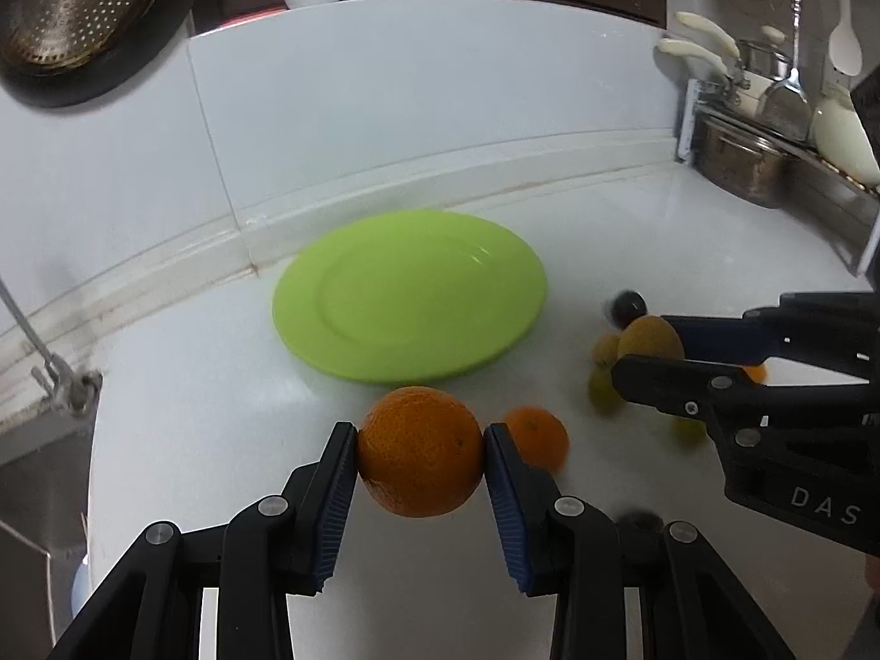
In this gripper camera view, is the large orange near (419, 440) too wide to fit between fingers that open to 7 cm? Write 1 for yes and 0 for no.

0

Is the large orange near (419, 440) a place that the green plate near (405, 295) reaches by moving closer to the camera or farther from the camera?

Closer.

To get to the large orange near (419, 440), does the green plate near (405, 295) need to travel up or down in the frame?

Down.

